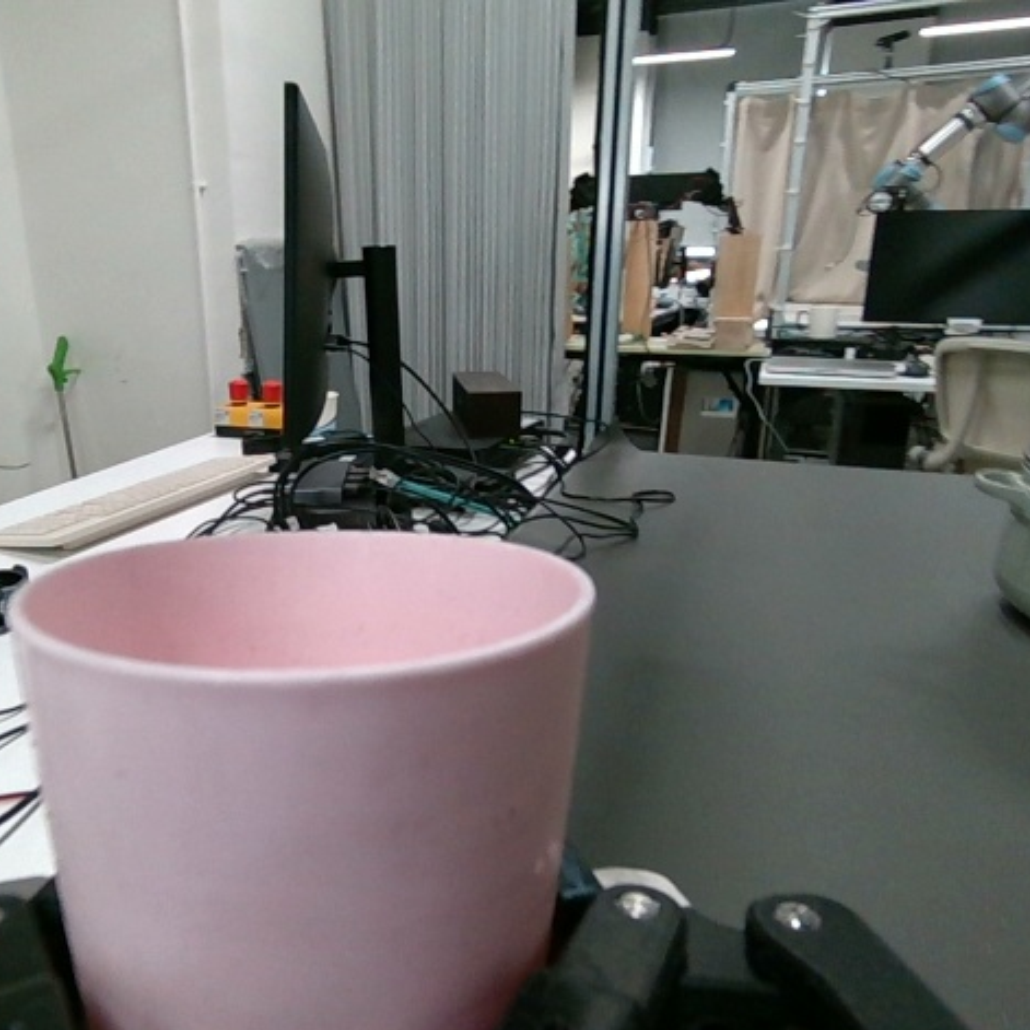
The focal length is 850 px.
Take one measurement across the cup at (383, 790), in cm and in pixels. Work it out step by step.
Physical span ≈ 5.6 cm
Edge pixels: (42, 790), (569, 790)
Span in pixels = 569 − 42 = 527 px
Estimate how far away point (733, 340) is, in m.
2.684
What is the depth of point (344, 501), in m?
1.011
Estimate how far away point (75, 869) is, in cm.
8.8
